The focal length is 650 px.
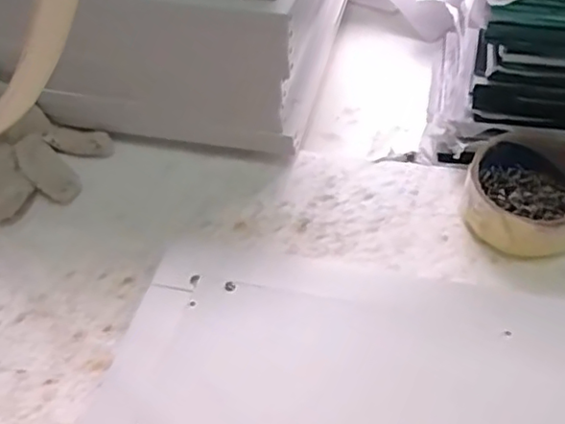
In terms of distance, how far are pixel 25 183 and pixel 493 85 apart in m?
0.34

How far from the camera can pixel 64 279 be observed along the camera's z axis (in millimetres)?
423

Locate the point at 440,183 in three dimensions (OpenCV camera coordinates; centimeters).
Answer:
(11.5, -2.1, 46.8)

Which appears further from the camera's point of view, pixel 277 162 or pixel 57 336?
pixel 277 162

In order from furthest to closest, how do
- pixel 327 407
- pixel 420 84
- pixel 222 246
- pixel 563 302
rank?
pixel 420 84 > pixel 222 246 > pixel 563 302 > pixel 327 407

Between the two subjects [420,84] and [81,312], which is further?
[420,84]

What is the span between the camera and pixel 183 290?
0.39 metres

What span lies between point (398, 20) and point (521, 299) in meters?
0.36

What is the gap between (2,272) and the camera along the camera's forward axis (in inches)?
16.95

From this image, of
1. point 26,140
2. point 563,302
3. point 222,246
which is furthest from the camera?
point 26,140

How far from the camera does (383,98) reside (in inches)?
22.10

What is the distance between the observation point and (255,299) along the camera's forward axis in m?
0.39

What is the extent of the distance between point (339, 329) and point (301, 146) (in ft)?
0.62

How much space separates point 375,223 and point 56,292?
212 millimetres

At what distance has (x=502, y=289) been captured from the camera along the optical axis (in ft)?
1.30

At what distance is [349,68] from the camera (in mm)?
592

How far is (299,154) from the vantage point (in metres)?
0.49

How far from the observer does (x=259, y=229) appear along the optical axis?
1.460 ft

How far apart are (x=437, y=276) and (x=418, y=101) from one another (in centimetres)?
20.7

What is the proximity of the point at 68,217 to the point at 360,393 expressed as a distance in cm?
23.9

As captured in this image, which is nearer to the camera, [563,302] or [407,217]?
[563,302]

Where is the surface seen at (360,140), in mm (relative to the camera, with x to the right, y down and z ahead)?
(63, -58, 525)

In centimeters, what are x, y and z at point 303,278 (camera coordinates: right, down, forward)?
(1.3, 4.2, 40.8)
